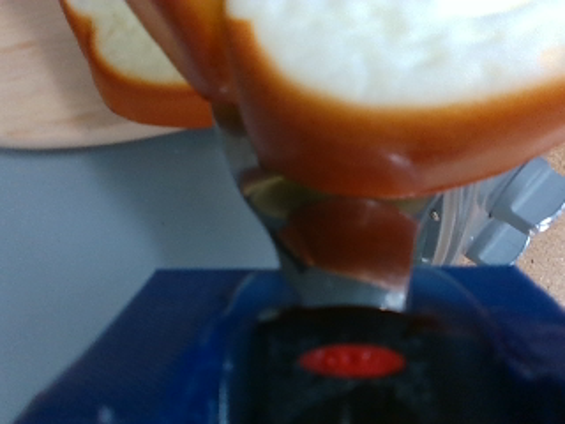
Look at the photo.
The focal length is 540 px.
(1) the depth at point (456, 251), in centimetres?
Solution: 27.0 cm
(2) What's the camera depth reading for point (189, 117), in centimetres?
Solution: 15.5 cm
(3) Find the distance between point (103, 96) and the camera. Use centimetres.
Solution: 15.7 cm
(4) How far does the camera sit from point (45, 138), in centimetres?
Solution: 16.5 cm
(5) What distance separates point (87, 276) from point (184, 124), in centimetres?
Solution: 5.5 cm
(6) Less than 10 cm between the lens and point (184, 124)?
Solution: no
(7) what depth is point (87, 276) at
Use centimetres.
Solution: 16.5 cm
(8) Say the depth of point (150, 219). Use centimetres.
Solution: 17.0 cm
